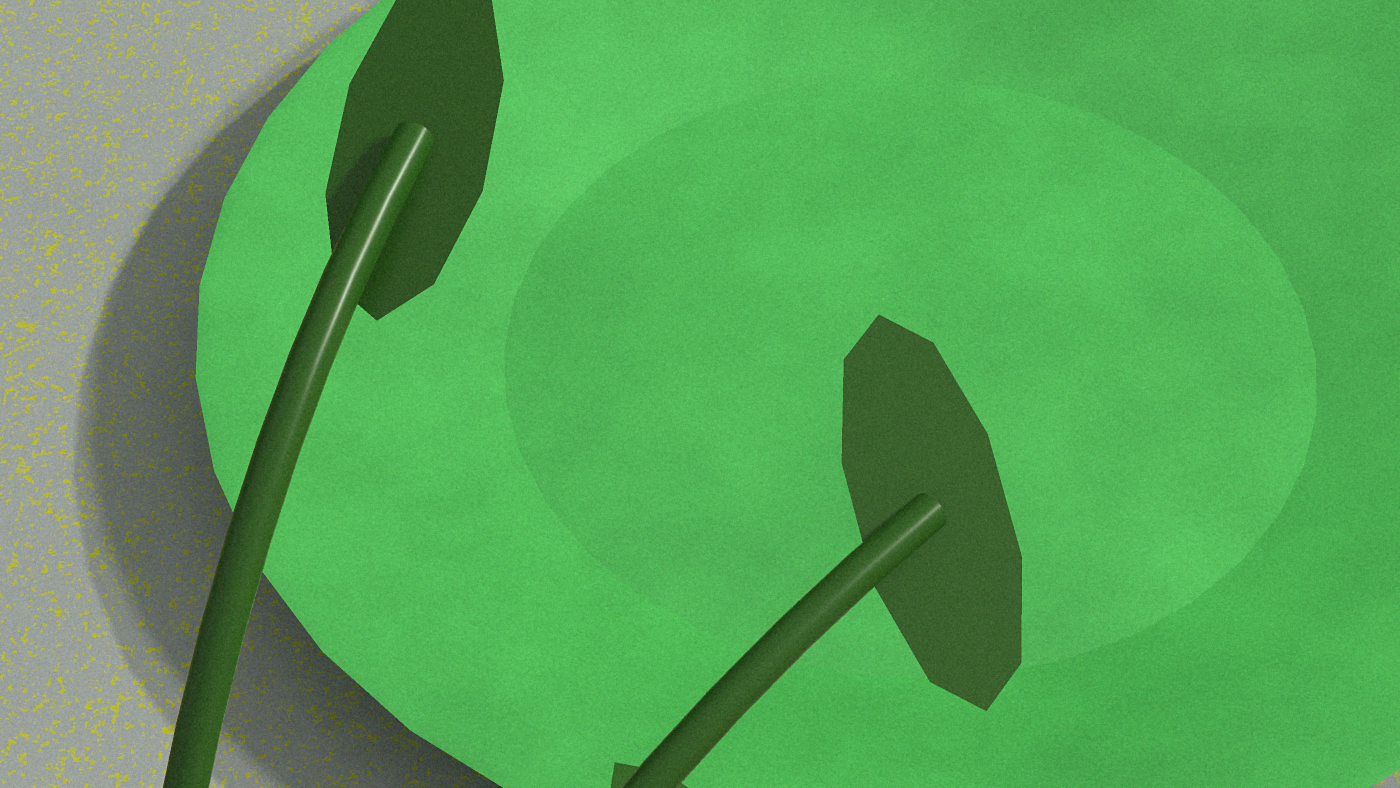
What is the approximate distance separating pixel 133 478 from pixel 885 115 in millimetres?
171

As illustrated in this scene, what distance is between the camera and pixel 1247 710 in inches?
23.83

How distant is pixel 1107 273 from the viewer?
68.7cm

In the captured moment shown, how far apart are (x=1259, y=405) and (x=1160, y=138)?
0.240 feet

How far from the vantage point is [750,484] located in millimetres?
652

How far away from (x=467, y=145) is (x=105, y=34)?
16.98 inches

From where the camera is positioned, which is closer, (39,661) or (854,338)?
(39,661)

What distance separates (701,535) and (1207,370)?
104 mm

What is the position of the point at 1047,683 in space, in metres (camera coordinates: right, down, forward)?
(0.061, 0.051, 0.618)

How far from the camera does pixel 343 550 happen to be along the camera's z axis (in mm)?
625

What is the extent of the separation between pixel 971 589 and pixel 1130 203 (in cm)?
36.7

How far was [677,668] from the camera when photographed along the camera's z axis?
0.619m

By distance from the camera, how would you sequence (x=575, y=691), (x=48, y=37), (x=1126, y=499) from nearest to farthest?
(x=575, y=691) < (x=1126, y=499) < (x=48, y=37)

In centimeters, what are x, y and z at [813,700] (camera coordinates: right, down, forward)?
(2.0, 5.4, 61.5)

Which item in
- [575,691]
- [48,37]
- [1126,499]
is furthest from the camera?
[48,37]

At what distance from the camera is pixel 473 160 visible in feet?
1.064

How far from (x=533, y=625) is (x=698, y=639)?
0.097ft

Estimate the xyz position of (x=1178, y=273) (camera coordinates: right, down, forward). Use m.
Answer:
(0.093, -0.024, 0.687)

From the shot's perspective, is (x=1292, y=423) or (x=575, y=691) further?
(x=1292, y=423)

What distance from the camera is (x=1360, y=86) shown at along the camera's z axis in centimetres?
70.7

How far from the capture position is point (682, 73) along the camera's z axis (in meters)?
0.722

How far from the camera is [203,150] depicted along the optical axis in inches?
28.24
